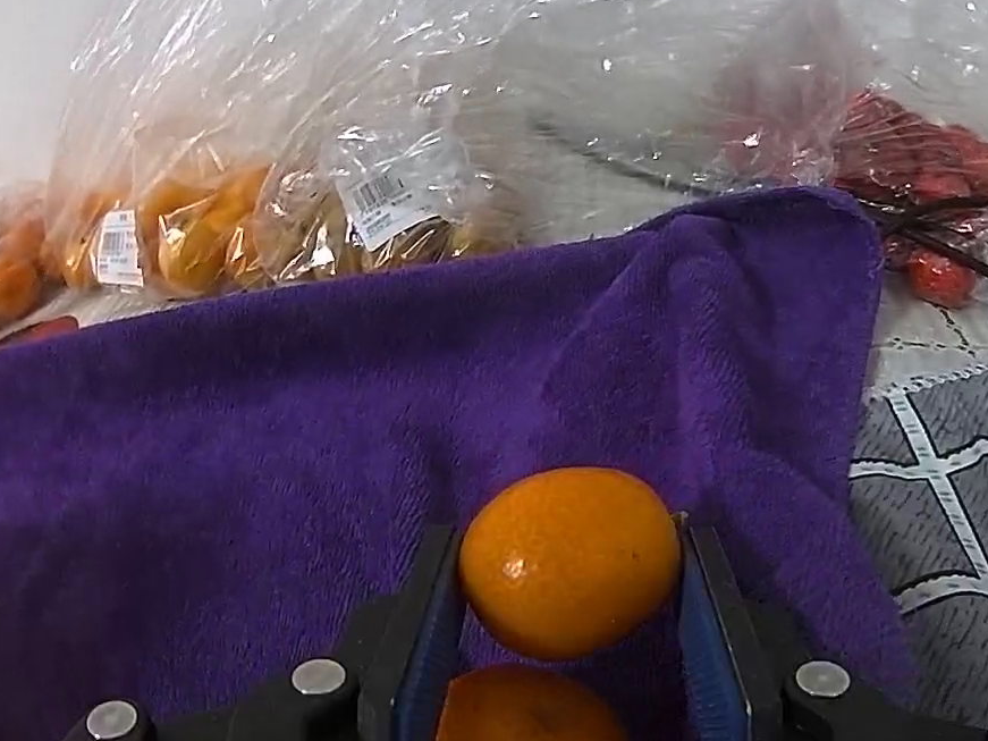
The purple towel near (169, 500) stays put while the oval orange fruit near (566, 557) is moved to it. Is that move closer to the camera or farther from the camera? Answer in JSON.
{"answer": "farther"}
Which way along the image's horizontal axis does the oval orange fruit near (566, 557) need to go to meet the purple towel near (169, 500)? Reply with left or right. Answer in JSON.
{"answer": "left"}
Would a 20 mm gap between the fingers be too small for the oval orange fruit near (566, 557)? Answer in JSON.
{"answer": true}
